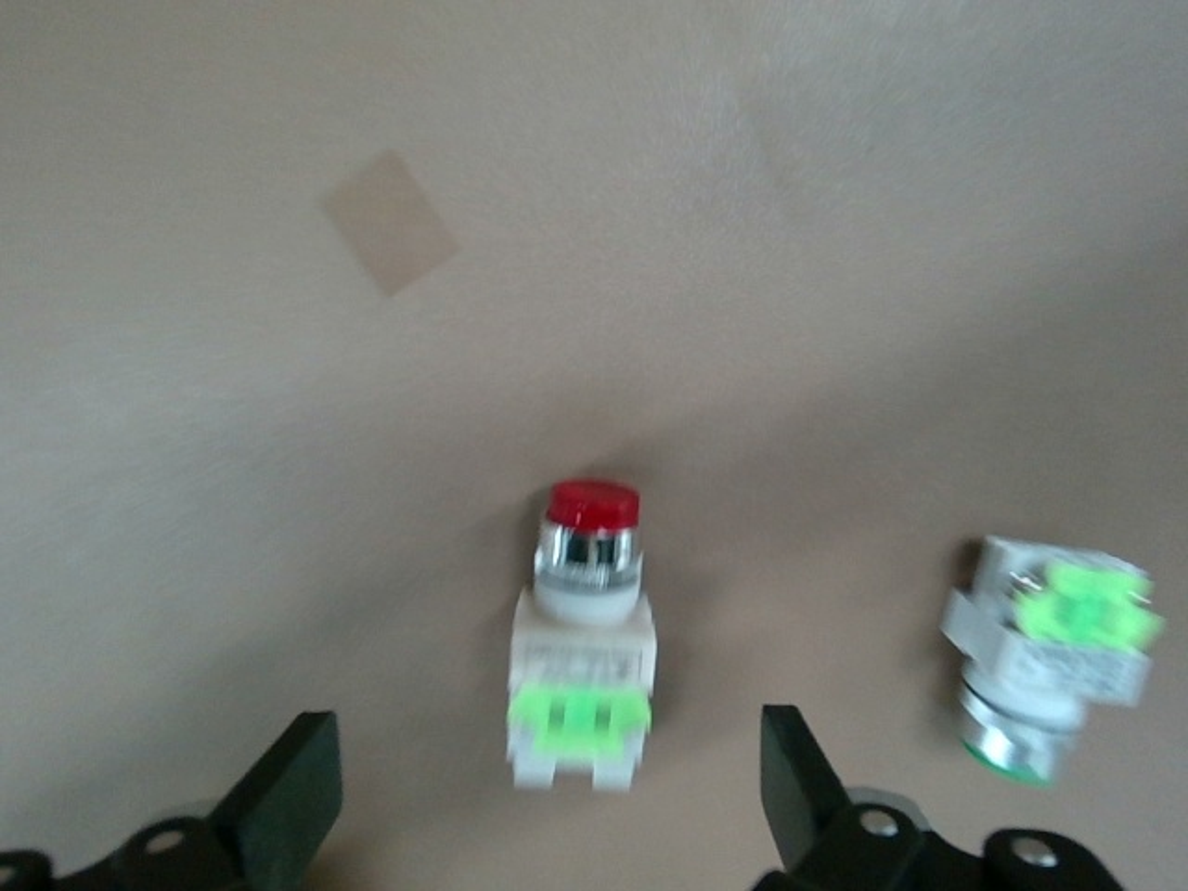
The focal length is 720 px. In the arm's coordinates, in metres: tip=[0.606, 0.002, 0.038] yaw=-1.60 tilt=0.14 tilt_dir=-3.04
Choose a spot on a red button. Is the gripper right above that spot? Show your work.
Red button: at (587, 505)
Spot straight below the gripper: (557, 687)
Offset right in the picture ≈ 0.009 m
Offset up in the picture ≈ 0.045 m
Picture right, in the arm's axes = (cos(yaw), sin(yaw)) = (cos(-1.60), sin(-1.60)) = (-0.029, -1.000)
Picture up, in the arm's axes = (-sin(yaw), cos(yaw)) = (1.000, -0.029)
Move = offset right × picture right + offset up × picture up = 0.009 × (-0.029, -1.000) + 0.045 × (1.000, -0.029) = (0.045, -0.010) m
New position = tip + move = (0.606, 0.002) + (0.045, -0.010) = (0.651, -0.008) m
Distance to move = √(0.045² + (-0.010)²) = 0.046 m
Lined up (within 0.02 m)? 0.046 ≥ 0.02, so no
